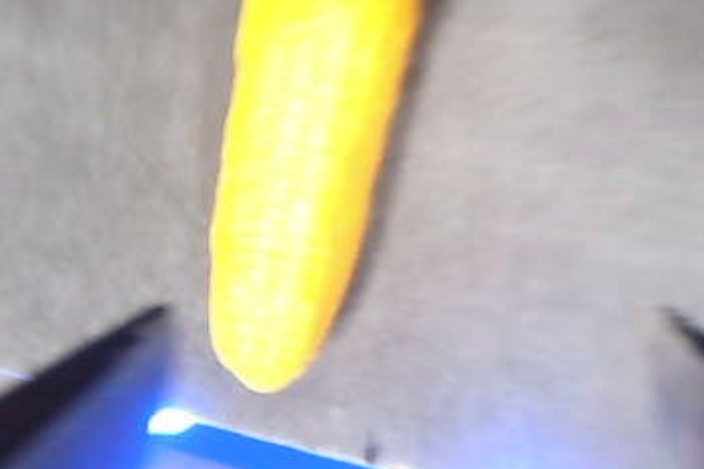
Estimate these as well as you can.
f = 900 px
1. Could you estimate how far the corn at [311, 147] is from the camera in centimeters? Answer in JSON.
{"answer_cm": 22.9}
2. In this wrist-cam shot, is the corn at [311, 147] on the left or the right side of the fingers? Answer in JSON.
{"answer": "left"}
